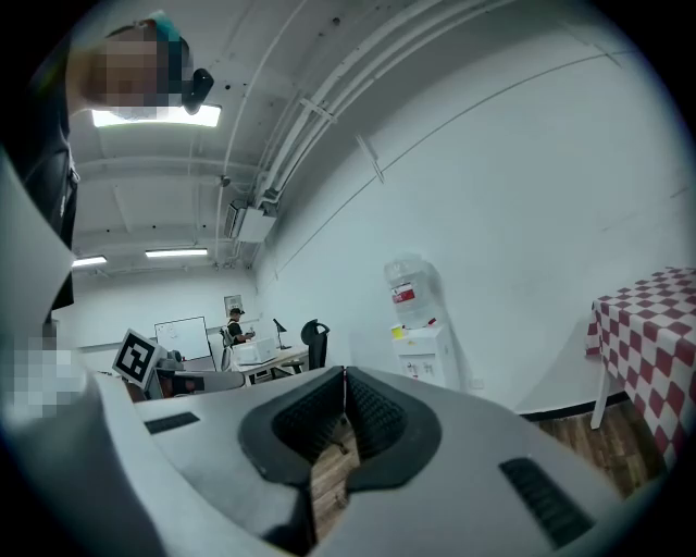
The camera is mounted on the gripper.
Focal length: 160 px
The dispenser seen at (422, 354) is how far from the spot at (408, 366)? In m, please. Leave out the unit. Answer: 0.15
